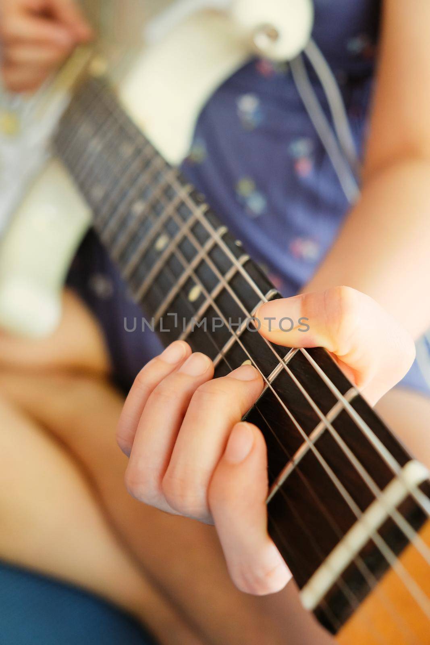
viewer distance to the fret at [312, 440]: 15.6 centimetres
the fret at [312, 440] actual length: 3.9 centimetres
